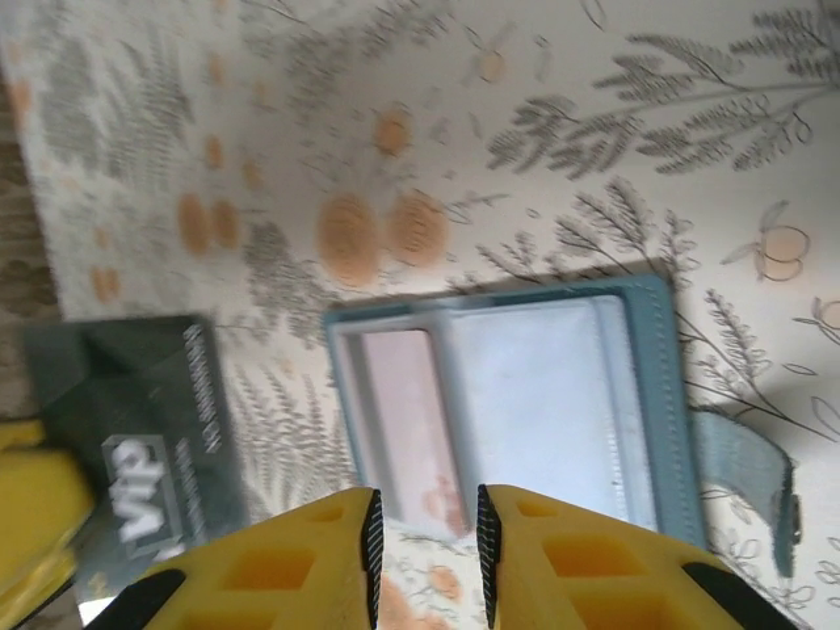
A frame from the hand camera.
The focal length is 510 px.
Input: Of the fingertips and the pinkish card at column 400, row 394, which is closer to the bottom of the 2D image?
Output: the fingertips
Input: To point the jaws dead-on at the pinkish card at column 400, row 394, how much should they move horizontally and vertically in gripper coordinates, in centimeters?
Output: 1.0 to the left and 4.7 down
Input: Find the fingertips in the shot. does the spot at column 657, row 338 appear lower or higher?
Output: higher
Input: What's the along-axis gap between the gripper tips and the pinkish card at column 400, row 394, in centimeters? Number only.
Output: 10.7
